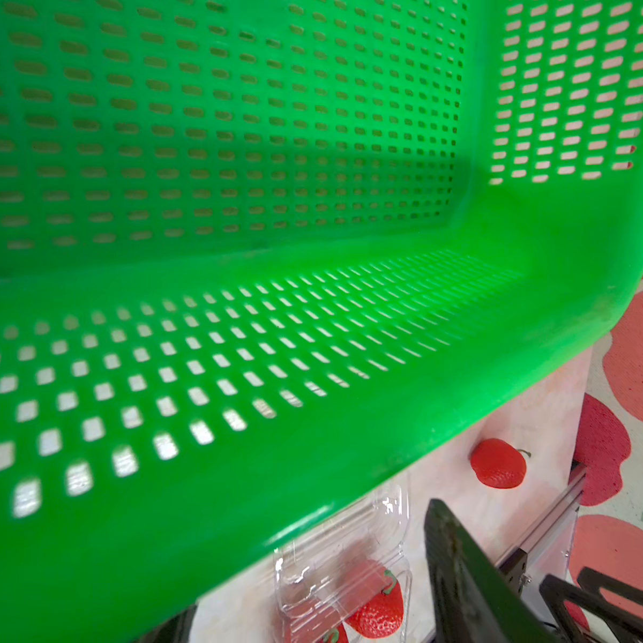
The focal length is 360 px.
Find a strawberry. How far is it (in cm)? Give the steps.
Position in the image: (499, 465)
Opposite edges: (487, 485), (508, 444)
Size in pixels = √((508 - 487)² + (485 - 444)²) = 46 px
Real size ≈ 3.8 cm
Depth = focal length · real size / size in pixels = 360 · 3.8 / 46 = 29.7 cm
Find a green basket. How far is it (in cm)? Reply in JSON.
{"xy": [199, 246], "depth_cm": 13.9}
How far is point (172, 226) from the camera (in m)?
0.131
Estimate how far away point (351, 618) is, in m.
0.227
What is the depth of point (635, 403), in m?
0.507
